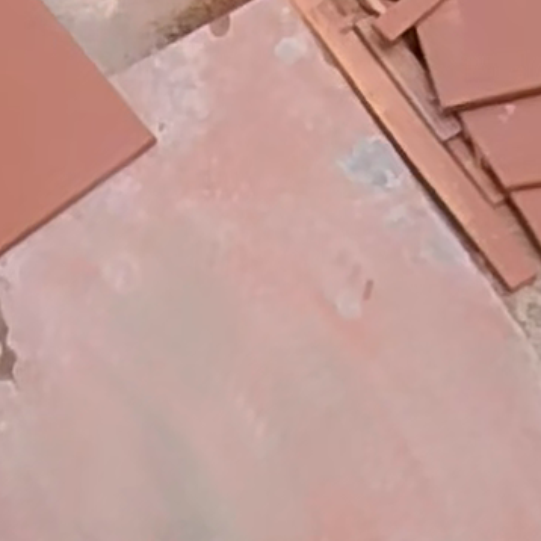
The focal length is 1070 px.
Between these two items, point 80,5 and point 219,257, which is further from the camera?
point 80,5

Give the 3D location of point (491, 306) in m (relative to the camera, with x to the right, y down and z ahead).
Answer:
(0.235, 0.037, 1.164)

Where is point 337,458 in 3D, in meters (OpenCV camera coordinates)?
(0.068, 0.190, 1.121)

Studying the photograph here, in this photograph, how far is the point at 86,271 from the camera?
46.62 inches

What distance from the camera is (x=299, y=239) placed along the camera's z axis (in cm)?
118.7

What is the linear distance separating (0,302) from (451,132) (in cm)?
54.8

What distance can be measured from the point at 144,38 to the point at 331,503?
0.60m

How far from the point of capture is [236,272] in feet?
3.85

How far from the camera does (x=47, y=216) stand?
3.956 ft

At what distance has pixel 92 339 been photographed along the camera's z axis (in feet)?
3.81

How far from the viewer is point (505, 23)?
4.223 ft

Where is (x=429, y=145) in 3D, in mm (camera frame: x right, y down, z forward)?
(184, -144, 1242)

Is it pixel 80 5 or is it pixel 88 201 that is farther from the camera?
pixel 80 5

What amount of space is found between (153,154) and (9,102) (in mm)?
190

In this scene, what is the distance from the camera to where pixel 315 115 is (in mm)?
1232

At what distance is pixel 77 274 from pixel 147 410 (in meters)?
0.17

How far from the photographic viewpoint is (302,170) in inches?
47.67

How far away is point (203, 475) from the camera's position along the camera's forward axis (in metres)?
1.12

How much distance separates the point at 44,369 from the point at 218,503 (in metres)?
0.23

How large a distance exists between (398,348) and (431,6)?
42.6 centimetres
